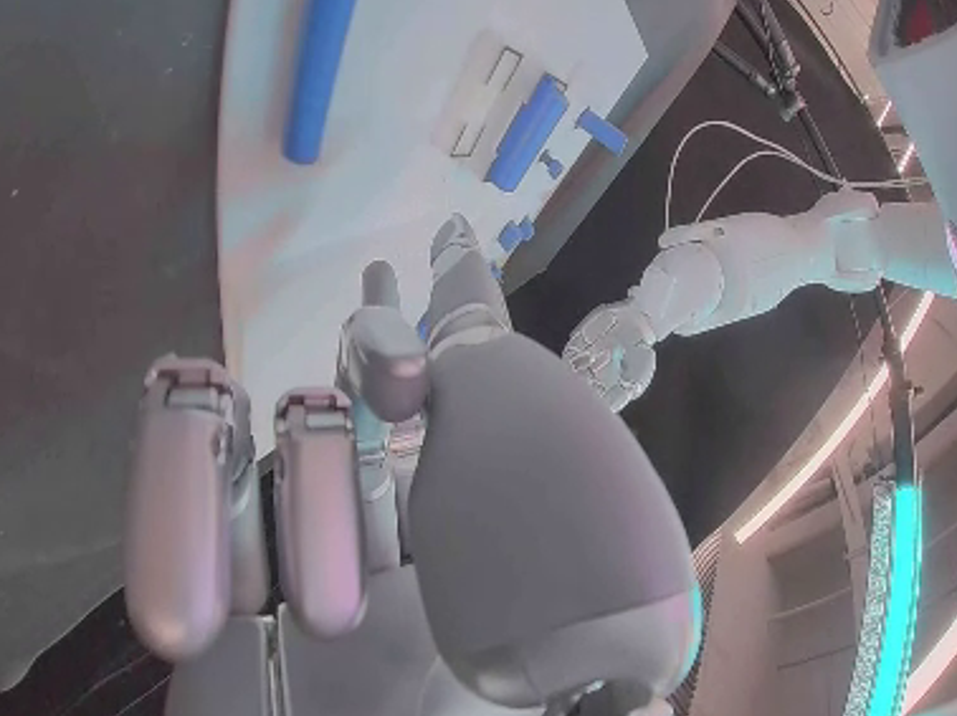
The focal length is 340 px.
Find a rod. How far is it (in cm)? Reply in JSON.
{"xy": [317, 61], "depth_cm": 7.9}
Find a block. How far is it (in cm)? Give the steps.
Pixel: (527, 132)
Edge pixels: (495, 186), (560, 80)
Apparent size = sqrt((560 - 495)^2 + (186 - 80)^2) = 124 px
Physical size ≈ 6.5 cm
Distance from the camera = focal length * physical size / apparent size = 340 * 6.5 / 124 = 17.8 cm
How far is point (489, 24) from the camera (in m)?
0.13
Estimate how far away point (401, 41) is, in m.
0.11
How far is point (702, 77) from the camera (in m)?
0.50
